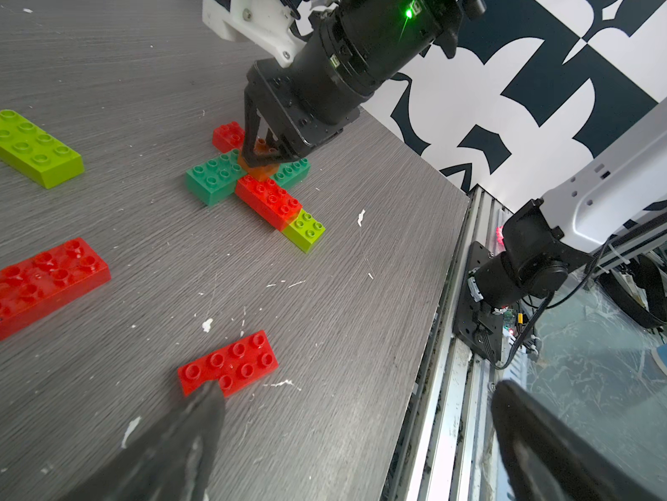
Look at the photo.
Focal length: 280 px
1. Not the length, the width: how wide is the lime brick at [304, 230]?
3.3 cm.
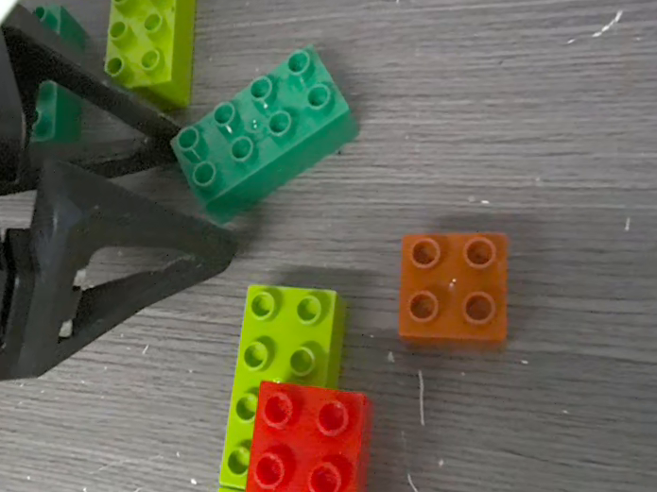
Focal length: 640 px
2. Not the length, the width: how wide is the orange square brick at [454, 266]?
3.1 cm.
